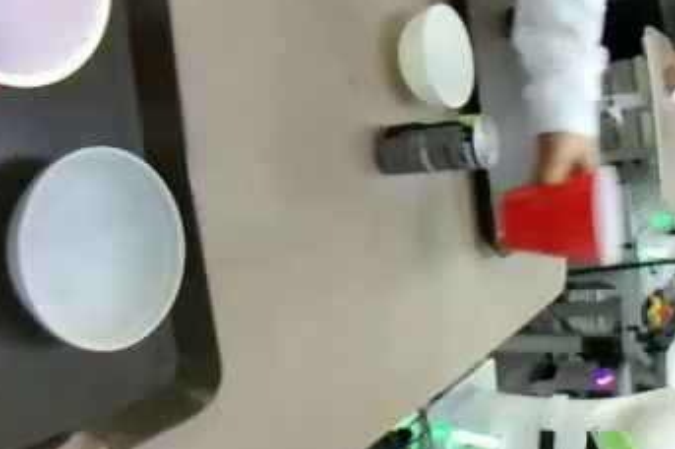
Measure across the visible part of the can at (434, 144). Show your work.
True size ≈ 11.7 cm
Opposite edges: (376, 147), (496, 142)
Size in the image = √((496 - 376)² + (147 - 142)²) = 120 px
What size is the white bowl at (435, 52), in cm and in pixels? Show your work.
True size ≈ 10.9 cm
Opposite edges: (435, 4), (435, 105)
Size in the image = 105 - 4 = 101 px
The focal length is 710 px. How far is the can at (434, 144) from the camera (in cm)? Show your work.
Depth = focal length · true size / size in the image = 710 · 11.7 / 120 = 69.2 cm
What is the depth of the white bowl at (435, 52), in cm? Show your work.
Depth = focal length · true size / size in the image = 710 · 10.9 / 101 = 76.6 cm
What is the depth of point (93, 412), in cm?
41.8
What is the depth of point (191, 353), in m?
0.480
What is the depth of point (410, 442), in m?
0.942
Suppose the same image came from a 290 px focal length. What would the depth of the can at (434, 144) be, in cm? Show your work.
Depth = focal length · true size / size in the image = 290 · 11.7 / 120 = 28.3 cm
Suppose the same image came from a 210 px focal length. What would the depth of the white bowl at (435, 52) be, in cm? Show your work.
Depth = focal length · true size / size in the image = 210 · 10.9 / 101 = 22.7 cm
